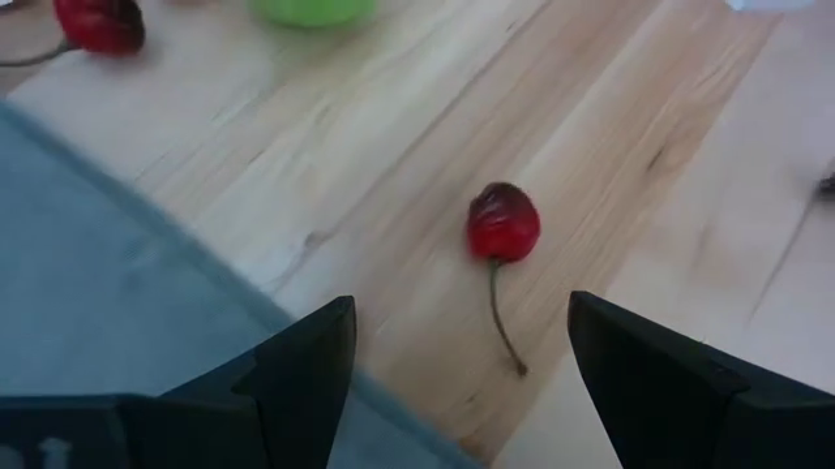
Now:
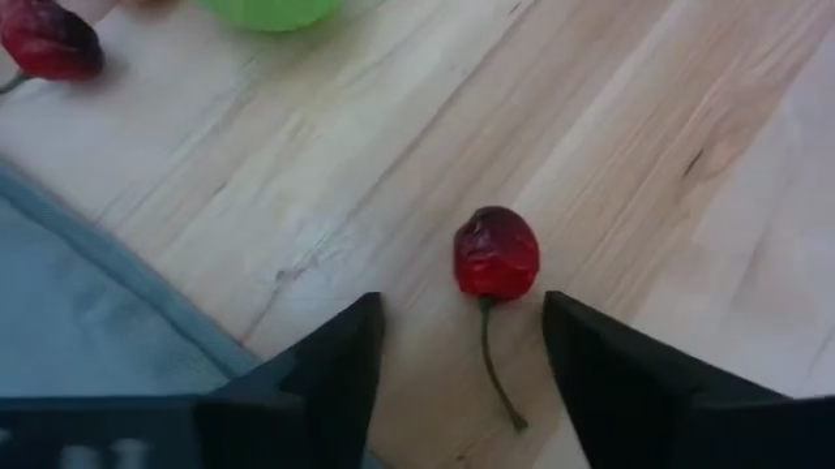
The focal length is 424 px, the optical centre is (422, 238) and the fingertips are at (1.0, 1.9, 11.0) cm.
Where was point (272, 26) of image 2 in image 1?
[311, 21]
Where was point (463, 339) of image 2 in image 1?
[473, 296]
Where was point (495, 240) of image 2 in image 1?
[505, 208]
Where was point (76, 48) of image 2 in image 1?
[128, 25]
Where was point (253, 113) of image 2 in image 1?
[282, 97]
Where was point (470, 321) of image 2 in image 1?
[479, 280]
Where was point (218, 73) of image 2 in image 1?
[250, 60]
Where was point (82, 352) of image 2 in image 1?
[123, 298]
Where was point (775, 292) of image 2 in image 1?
[720, 264]
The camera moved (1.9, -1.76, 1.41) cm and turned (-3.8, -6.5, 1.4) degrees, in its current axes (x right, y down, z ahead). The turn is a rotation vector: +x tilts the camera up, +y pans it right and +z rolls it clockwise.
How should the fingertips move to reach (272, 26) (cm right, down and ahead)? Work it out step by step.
Same point in image 1: (311, 21)
Lens distortion: small
With the camera's turn undone = (311, 21) rotated by (3.8, 6.5, -1.4) degrees = (352, -8)
Disparity in x = 352 − 272 = 80 px
Pixels from centre = 352 − 422 = -70 px
Depth = (focal length × move right − pixels from centre × move ahead) ÷ disparity = (424 × 1.9 − (-70) × 1.41) ÷ 80 = (805.6 − (-98.7)) ÷ 80 = 904.3 ÷ 80 = 11.3 cm
Right of the camera = (x − centre x) × depth ÷ focal length = (272 − 422) × 11.3 ÷ 424 = -4.0 cm
Down from the camera = (y − centre y) × depth ÷ focal length = (26 − 238) × 11.3 ÷ 424 = -5.7 cm
From the fingertips = (right, down, depth) − fingertips = (-4.0, -5.7, 11.3) − (1.0, 1.9, 11.0) = (-5.0, -7.6, 0.3) cm
Is that point where the fingertips would close? no
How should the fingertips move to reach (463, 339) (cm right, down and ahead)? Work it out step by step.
Same point in image 1: (473, 296)
Lens distortion: small
With the camera's turn undone = (473, 296) rotated by (3.8, 6.5, -1.4) degrees = (523, 267)
Disparity in y = 267 − 339 = -72 px
Pixels from centre = 267 − 238 = 29 px
Depth = (focal length × move down − pixels from centre × move ahead) ÷ disparity = (424 × (-1.76) − 29 × 1.41) ÷ (-72) = (-746.24 − 40.89) ÷ (-72) = -787.13 ÷ (-72) = 10.9 cm
Right of the camera = (x − centre x) × depth ÷ focal length = (463 − 422) × 10.9 ÷ 424 = 1.1 cm
Down from the camera = (y − centre y) × depth ÷ focal length = (339 − 238) × 10.9 ÷ 424 = 2.6 cm
From the fingertips = (right, down, depth) − fingertips = (1.1, 2.6, 10.9) − (1.0, 1.9, 11.0) = (0.1, 0.7, -0.1) cm
Is that point where the fingertips would close? yes
